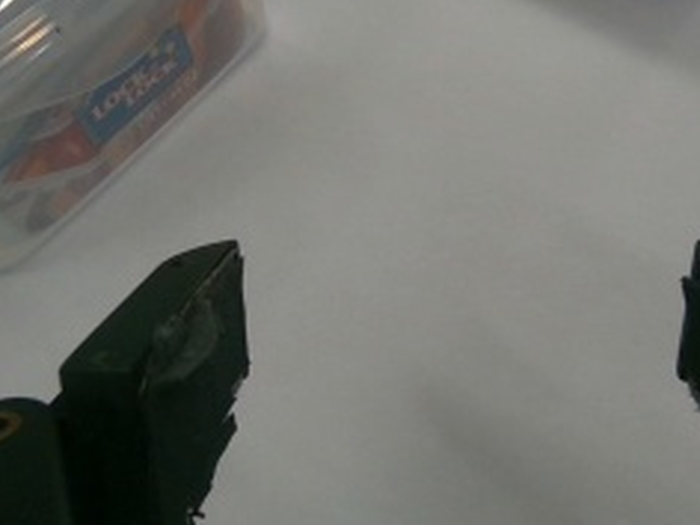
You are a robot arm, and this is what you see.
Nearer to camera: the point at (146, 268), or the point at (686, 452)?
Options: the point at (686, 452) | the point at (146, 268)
the point at (686, 452)
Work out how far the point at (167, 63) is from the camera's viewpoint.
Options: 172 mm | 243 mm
172 mm
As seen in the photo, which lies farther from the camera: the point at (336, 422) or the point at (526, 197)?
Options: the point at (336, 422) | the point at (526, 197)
the point at (526, 197)
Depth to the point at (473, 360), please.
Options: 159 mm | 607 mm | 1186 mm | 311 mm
159 mm
